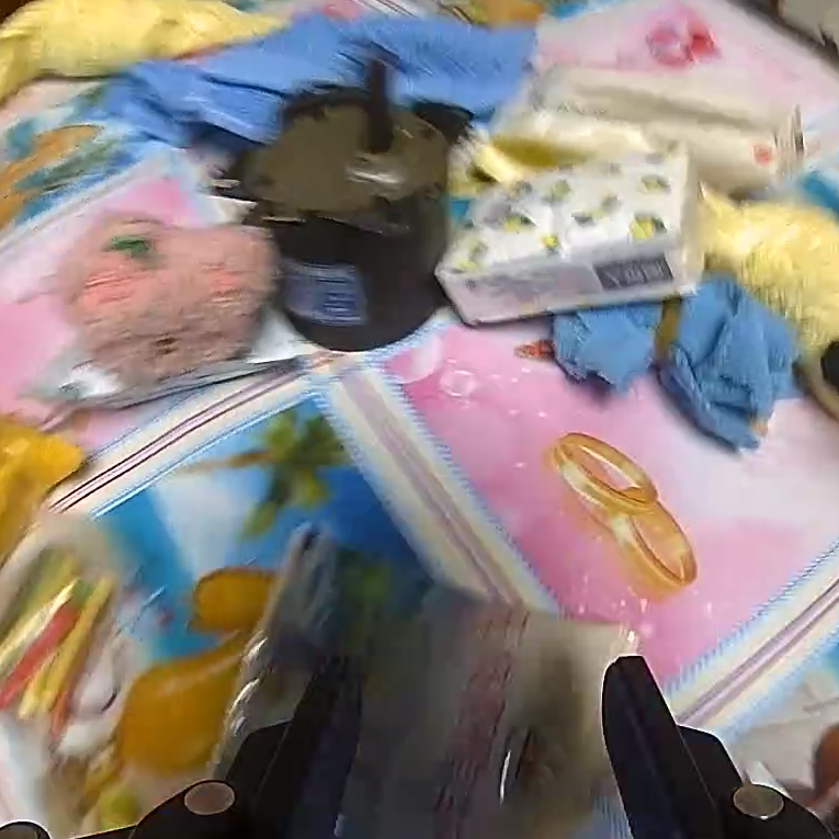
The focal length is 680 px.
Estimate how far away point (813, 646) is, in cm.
16.6
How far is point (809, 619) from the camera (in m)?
0.169
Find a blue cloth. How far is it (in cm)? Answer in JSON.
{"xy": [605, 342], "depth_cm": 18.4}
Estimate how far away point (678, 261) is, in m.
0.159
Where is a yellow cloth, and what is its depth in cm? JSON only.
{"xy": [81, 31], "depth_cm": 25.5}
